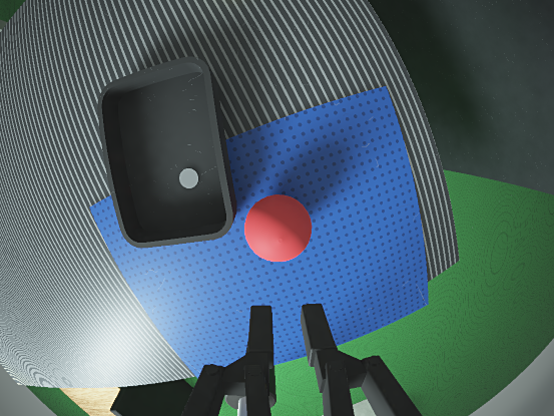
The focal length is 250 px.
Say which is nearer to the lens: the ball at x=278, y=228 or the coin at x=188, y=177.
That would be the ball.
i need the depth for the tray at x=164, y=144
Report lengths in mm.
Its depth is about 248 millimetres.
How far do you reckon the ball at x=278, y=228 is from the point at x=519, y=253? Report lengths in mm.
I'd say 2190 millimetres.
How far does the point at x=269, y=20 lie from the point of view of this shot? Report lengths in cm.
Approximately 22.4 centimetres.
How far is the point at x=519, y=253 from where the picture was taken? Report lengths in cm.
The camera is 125.2 centimetres from the point at x=519, y=253.
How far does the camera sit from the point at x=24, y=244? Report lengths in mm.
Looks like 271 millimetres.
